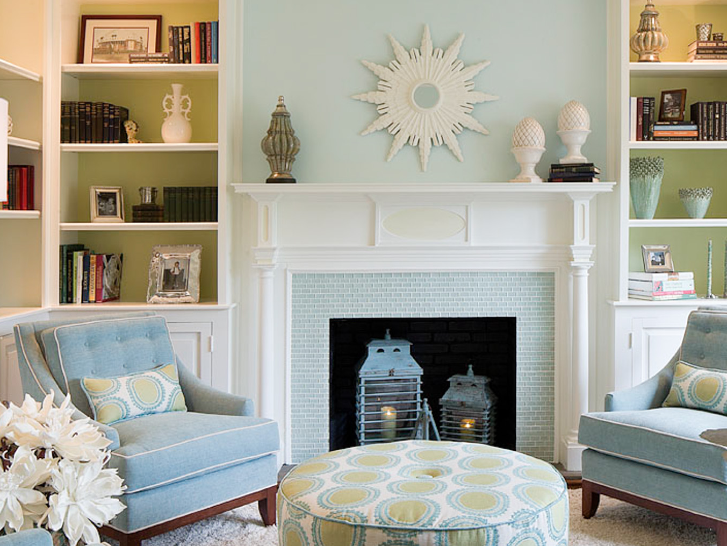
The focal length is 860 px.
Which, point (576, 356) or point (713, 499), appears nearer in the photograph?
point (713, 499)

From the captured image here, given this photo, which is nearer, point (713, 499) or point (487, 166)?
point (713, 499)

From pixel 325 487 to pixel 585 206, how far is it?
2.49 meters

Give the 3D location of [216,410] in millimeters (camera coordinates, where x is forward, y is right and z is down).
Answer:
(3653, -612, 578)

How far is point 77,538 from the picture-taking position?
1983 millimetres

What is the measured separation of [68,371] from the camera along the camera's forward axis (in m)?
3.48

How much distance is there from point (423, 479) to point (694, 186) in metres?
2.94

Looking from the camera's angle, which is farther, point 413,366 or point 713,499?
point 413,366

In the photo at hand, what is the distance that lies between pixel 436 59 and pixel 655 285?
5.34 ft

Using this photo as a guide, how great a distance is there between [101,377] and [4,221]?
4.32 ft

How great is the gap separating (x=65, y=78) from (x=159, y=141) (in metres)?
0.54

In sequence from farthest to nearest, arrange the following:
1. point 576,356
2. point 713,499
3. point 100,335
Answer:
point 576,356 > point 100,335 > point 713,499

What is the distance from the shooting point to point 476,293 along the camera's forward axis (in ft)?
14.8

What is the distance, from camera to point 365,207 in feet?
14.8

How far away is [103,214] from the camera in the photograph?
4.65 metres

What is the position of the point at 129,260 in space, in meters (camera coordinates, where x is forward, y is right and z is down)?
(4.79, -1.25, -0.06)

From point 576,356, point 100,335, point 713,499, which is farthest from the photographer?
point 576,356

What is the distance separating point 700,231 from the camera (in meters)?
4.64

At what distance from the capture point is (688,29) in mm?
4668

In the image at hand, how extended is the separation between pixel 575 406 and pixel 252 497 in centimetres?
177

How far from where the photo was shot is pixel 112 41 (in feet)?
15.3

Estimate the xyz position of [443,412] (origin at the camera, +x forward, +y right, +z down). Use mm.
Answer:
(4691, 440, 765)

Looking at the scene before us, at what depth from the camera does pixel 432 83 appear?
179 inches
